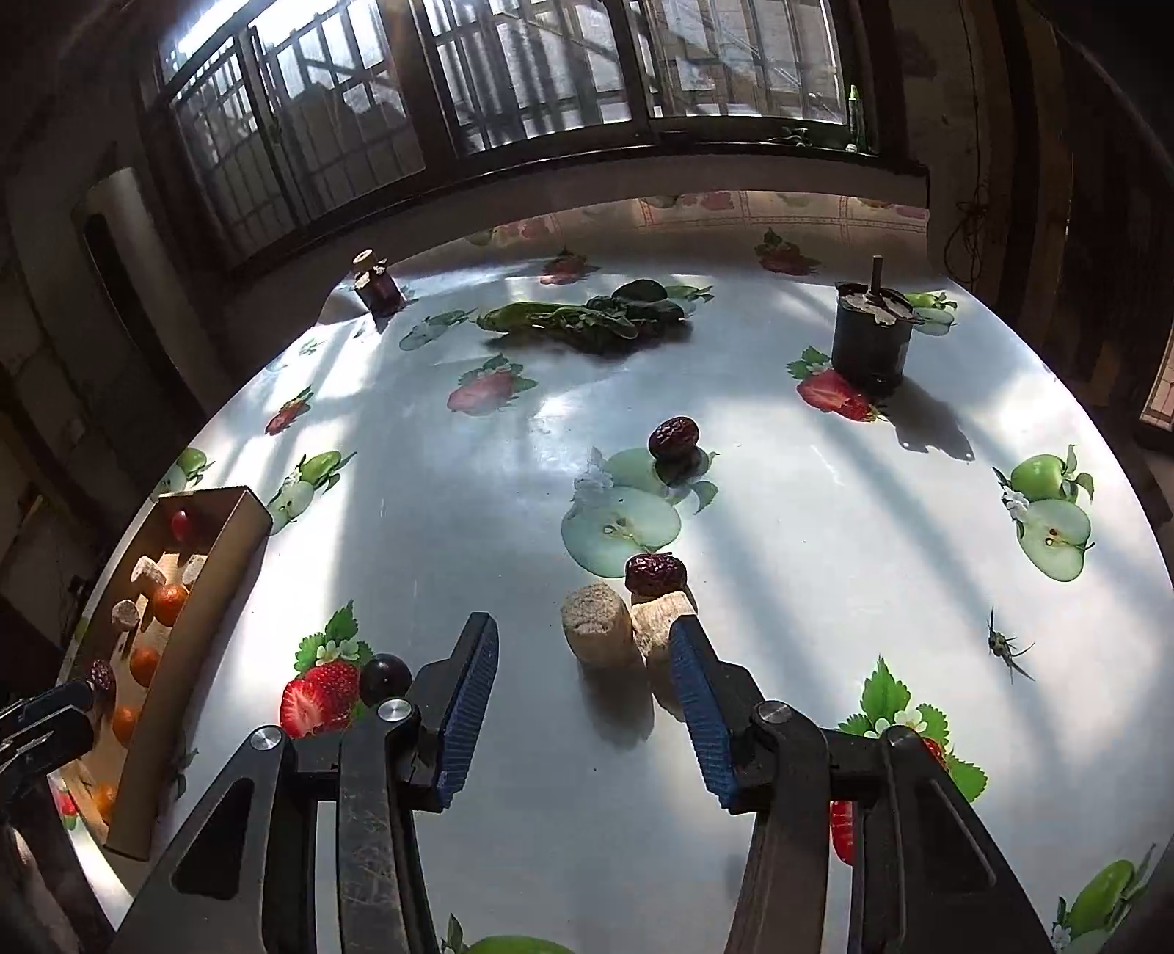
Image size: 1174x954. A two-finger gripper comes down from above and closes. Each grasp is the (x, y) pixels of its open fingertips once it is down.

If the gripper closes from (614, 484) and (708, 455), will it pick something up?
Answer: No

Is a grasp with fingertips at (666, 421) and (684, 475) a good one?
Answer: Yes

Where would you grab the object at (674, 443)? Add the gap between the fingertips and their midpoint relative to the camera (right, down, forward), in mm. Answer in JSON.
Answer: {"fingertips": [[629, 460], [717, 433]], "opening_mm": 55, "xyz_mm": [54, -35, 252]}

